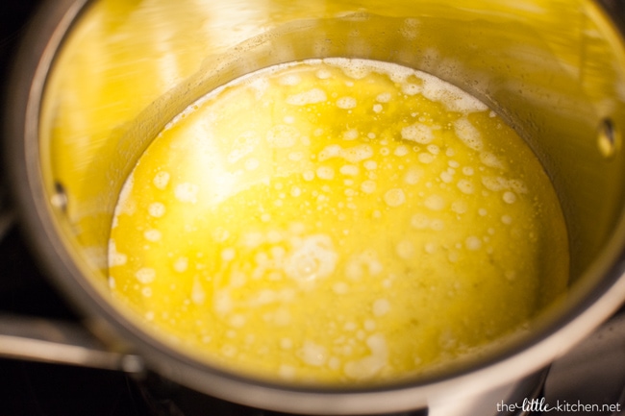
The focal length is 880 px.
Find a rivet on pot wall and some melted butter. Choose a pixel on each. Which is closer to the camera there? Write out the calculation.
Rivet on pot wall: at (608, 138), depth ≈ 27.3 cm
Melted butter: at (339, 224), depth ≈ 30.5 cm
Comparison: 27.3 < 30.5
Answer: rivet on pot wall
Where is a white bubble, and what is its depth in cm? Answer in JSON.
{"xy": [308, 97], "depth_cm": 33.0}
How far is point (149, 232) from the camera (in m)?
0.305
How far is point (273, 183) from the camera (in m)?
0.313
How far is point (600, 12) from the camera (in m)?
0.253
